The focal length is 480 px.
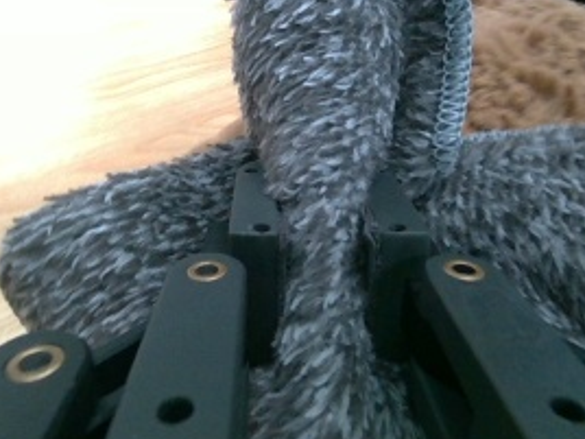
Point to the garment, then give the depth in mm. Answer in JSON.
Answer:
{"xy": [330, 217], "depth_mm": 90}

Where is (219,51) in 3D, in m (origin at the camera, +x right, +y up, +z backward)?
(-0.049, 0.112, -0.312)

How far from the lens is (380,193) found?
9.6 centimetres

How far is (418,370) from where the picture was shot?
0.079 m

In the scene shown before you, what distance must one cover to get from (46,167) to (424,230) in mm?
196

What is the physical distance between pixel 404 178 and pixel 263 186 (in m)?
0.037

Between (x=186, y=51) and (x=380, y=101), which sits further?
(x=186, y=51)

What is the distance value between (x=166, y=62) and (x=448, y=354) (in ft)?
0.886

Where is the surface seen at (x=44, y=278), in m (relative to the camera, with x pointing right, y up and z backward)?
(-0.049, -0.012, -0.092)

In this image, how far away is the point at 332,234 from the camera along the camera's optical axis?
89mm

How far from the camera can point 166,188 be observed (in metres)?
0.109

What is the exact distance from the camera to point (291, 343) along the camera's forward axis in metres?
0.082

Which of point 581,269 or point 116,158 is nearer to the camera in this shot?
point 581,269

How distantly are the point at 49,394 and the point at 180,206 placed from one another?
0.193 ft

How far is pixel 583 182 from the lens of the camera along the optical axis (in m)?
0.096

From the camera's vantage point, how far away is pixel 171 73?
0.936 ft

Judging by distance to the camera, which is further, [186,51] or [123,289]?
[186,51]

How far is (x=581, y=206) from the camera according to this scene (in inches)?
3.68
